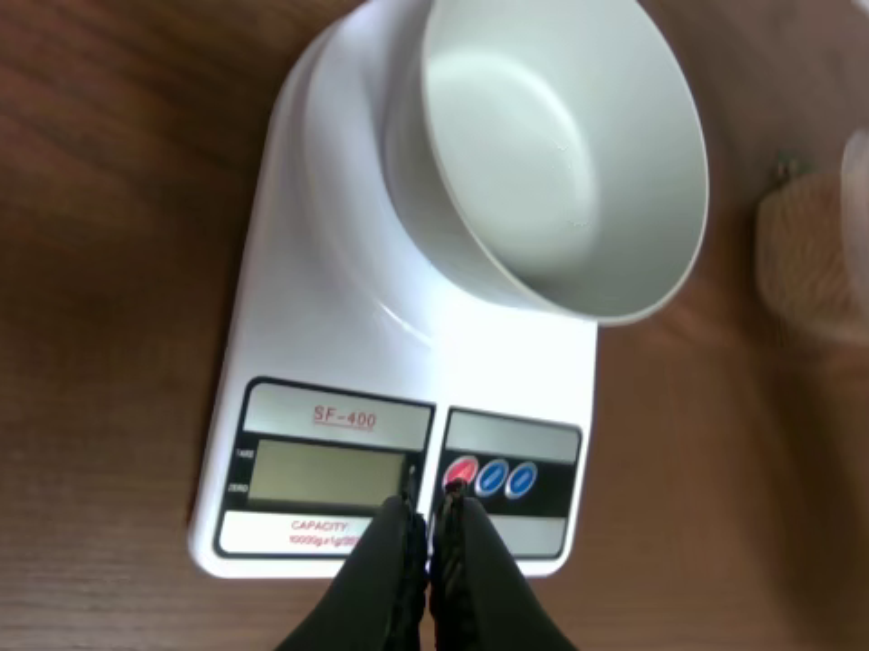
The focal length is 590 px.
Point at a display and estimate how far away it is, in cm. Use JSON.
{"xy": [305, 472], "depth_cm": 18.8}
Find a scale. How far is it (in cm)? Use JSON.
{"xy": [401, 386], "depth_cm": 20.6}
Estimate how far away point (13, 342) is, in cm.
16.5
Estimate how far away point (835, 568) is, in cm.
38.4
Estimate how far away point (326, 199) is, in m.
0.184
